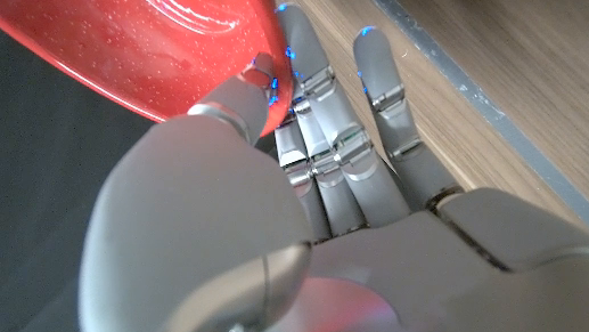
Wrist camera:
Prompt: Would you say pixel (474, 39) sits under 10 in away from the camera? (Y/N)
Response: Y.

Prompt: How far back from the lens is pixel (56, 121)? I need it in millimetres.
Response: Approximately 509 mm.

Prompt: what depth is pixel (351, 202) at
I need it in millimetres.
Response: Somewhere near 107 mm.

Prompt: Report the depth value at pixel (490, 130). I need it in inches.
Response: Approximately 8.3 in.

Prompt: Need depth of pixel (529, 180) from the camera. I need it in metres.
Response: Estimated at 0.211 m.

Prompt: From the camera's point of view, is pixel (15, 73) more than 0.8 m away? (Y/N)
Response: N.

